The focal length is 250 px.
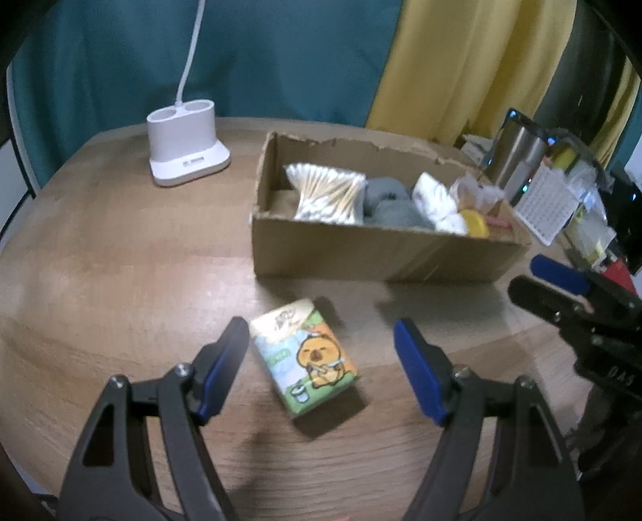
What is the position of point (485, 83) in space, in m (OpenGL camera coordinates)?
(0.385, 0.411, -0.364)

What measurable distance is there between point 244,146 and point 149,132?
14.2 centimetres

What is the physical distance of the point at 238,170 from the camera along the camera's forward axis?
275 mm

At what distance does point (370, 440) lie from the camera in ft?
0.403

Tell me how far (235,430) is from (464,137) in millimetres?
674

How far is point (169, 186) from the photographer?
0.238 meters

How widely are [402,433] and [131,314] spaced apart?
0.699ft

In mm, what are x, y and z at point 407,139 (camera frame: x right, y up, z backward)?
(182, 253, -452)

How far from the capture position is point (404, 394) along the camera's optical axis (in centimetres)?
14.5

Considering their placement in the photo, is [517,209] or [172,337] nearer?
[172,337]

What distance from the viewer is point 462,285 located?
214mm

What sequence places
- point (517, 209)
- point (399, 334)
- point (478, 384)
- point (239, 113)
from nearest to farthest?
point (478, 384) < point (399, 334) < point (517, 209) < point (239, 113)

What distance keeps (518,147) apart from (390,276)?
337 mm

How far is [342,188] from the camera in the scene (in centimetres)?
20.1

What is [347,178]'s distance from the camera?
0.209 m

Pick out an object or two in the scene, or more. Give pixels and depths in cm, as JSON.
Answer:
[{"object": "wooden worktop", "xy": [119, 280], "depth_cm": 15.7}, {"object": "orange cartoon animal", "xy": [305, 358], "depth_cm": 12.9}, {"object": "crumpled white cloth", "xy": [437, 200], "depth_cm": 20.1}, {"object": "torn-edged brown cardboard box", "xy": [372, 253], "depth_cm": 16.3}]

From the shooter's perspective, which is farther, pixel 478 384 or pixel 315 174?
pixel 315 174

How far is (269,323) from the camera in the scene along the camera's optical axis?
14.0 centimetres
